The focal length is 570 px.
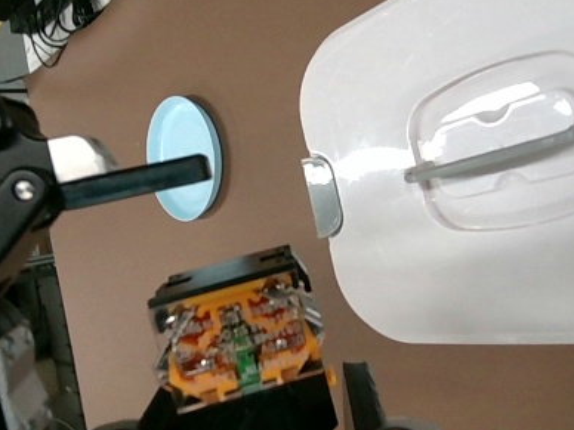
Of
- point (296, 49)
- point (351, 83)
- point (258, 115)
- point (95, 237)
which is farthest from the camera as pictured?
point (95, 237)

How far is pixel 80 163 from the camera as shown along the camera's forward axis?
6.66 inches

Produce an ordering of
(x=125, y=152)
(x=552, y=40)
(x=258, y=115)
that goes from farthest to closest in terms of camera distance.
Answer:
(x=125, y=152)
(x=258, y=115)
(x=552, y=40)

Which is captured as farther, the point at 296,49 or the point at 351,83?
the point at 296,49

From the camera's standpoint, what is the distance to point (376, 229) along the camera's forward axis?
41.6 cm

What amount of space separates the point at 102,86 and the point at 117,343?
0.489m

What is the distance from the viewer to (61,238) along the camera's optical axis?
126.9 cm

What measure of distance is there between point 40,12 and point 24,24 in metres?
0.076

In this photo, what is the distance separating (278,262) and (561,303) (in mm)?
239

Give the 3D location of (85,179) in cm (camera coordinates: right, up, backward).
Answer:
(-5.8, 1.0, -16.5)

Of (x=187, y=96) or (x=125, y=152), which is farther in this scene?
(x=125, y=152)

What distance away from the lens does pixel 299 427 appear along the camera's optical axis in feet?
0.423

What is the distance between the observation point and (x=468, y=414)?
56.1 centimetres

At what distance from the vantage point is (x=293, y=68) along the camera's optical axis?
2.198 feet

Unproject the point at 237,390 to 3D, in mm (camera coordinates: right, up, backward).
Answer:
(-11, -39, -130)

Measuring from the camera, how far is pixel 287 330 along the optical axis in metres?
0.136

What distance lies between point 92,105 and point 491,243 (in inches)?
35.29

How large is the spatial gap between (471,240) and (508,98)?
0.302 ft

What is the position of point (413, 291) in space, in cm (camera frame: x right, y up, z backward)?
(8.9, -5.4, -40.2)

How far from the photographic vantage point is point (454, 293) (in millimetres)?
378

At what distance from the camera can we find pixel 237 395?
0.129m

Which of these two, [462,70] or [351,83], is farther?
[351,83]

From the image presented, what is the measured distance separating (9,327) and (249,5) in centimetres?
61.6
